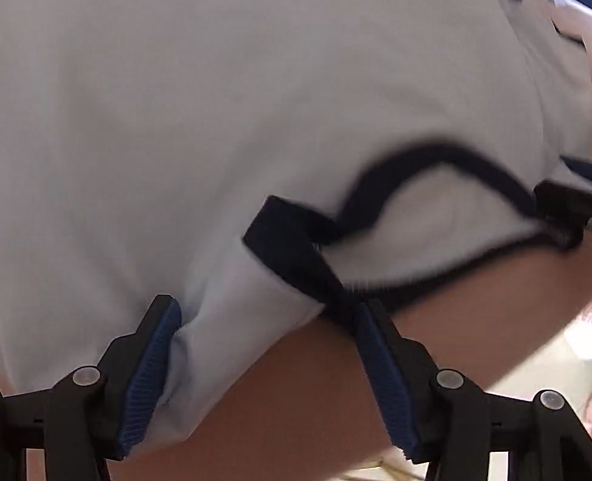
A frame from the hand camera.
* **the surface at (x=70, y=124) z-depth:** 0.11 meters
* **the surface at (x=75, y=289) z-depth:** 0.10 meters
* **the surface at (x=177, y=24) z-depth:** 0.12 meters
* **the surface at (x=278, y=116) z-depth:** 0.13 meters
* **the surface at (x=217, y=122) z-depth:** 0.12 meters
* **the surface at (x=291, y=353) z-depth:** 0.12 meters
